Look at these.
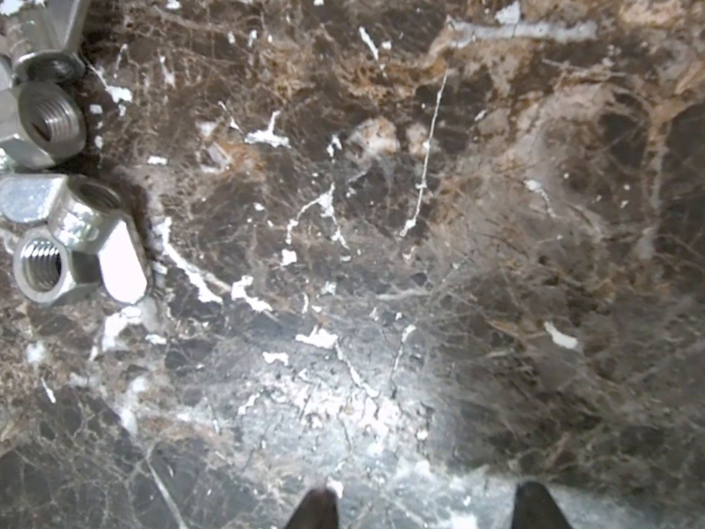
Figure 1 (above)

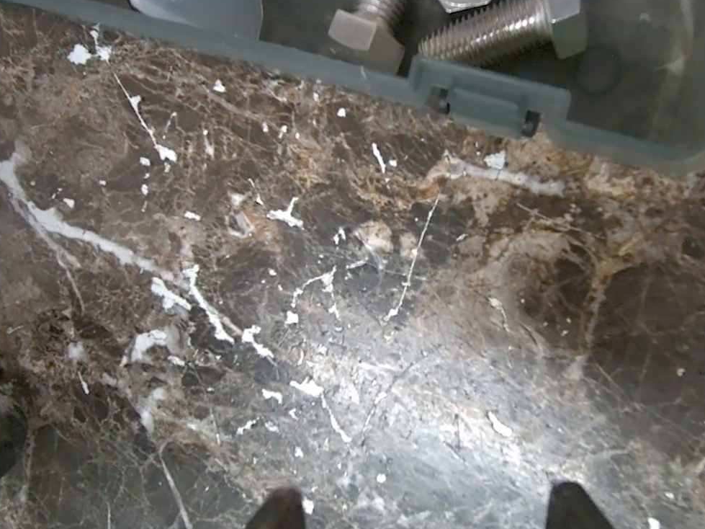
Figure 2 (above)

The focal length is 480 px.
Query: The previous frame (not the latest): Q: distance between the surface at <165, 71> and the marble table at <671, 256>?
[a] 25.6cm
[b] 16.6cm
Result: [b]
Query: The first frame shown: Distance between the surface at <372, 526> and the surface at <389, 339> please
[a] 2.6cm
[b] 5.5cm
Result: [b]
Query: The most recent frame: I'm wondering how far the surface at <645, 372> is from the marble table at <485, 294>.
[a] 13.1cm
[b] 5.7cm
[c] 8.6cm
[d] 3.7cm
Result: [b]
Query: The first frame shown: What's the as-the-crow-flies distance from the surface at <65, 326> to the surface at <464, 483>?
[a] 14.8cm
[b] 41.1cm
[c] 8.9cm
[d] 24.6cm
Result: [a]
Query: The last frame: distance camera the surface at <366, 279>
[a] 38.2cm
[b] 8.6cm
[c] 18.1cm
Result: [c]
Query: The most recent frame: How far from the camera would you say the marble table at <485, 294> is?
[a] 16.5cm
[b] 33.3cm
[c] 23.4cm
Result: [a]
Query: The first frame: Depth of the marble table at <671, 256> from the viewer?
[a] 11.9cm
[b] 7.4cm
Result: [a]
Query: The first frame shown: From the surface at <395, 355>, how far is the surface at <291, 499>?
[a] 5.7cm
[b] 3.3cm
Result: [a]
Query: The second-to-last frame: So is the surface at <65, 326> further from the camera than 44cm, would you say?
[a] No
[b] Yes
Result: [a]
